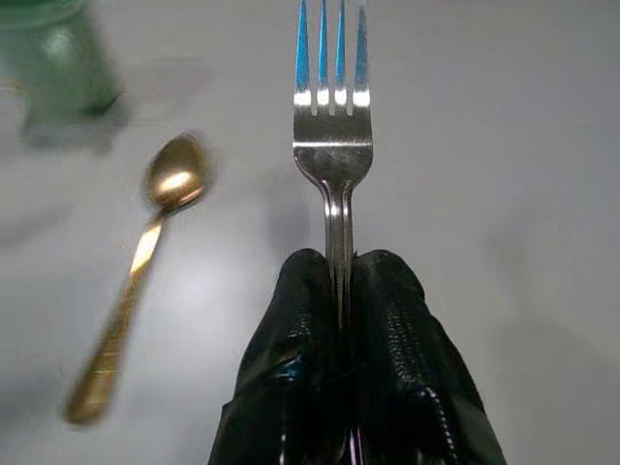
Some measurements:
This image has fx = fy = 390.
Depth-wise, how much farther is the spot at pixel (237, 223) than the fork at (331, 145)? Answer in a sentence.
The distance from the camera to the spot at pixel (237, 223) exceeds that to the fork at (331, 145) by 12cm.

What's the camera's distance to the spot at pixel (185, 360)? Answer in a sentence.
The spot at pixel (185, 360) lies at roughly 18cm from the camera.

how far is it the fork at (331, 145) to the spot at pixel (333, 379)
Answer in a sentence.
distance from the fork at (331, 145) to the spot at pixel (333, 379) is roughly 7cm

